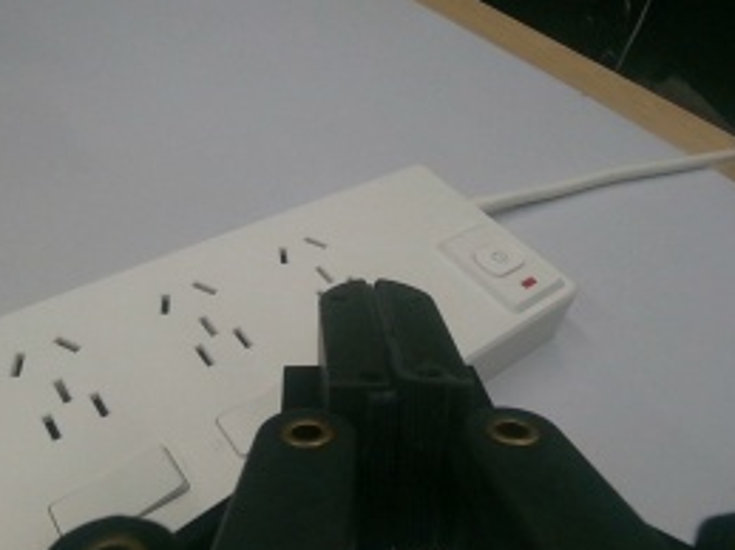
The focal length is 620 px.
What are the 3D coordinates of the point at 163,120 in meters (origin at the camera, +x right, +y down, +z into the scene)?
(-0.102, -0.077, 0.300)

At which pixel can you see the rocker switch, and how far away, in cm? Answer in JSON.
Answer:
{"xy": [489, 259], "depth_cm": 22.8}

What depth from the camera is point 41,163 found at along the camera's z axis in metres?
0.259

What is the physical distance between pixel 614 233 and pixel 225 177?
0.183 meters

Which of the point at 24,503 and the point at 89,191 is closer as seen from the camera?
the point at 24,503

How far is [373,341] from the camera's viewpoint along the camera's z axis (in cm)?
8.8

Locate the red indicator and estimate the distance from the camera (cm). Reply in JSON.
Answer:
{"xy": [529, 284], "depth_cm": 22.4}

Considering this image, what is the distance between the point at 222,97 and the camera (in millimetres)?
324

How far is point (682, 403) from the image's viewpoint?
9.22 inches

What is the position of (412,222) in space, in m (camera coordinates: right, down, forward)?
(0.017, -0.020, 0.239)

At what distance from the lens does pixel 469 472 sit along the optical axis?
0.070 metres

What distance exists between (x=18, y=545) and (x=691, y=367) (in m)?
0.235

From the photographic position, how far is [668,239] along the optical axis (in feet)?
1.012

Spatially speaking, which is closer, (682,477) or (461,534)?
(461,534)

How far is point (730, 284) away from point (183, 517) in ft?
0.851

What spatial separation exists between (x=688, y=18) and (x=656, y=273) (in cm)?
202.2

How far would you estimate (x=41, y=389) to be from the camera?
157 mm

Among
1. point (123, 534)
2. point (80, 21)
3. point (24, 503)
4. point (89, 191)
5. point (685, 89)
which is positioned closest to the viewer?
point (123, 534)

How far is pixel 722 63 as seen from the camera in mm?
1920
